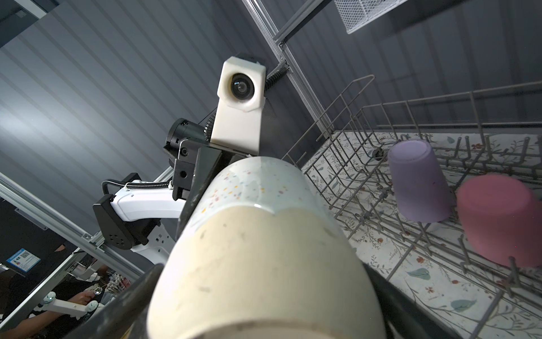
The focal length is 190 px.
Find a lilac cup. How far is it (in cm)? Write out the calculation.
Pixel: (424, 195)
Edges: (411, 140), (430, 222)
Size in pixels = sqrt((430 - 411)**2 + (222 - 140)**2) = 84 px
Real size ~ 14.3 cm
Depth = focal length * real size / size in pixels = 190 * 14.3 / 84 = 32.3 cm
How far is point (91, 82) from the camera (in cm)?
62.8
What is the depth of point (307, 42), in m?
0.71
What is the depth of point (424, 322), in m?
0.06
